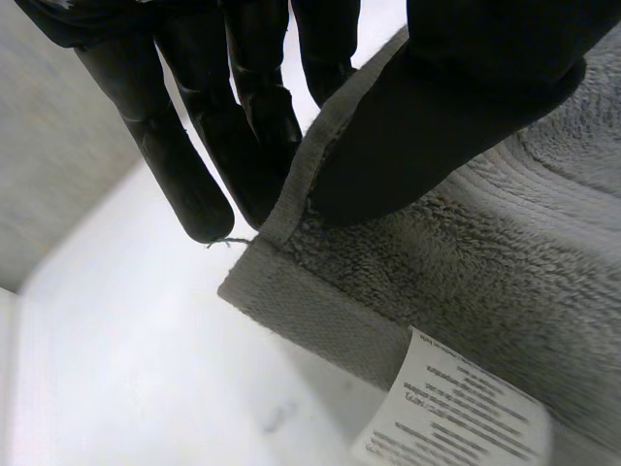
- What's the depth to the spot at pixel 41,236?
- 64 cm.
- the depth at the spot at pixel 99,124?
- 62 cm.
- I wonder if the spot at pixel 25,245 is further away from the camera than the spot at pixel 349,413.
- Yes.
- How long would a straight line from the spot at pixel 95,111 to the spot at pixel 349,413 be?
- 61 cm.
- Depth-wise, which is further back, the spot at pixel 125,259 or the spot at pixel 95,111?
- The spot at pixel 95,111.
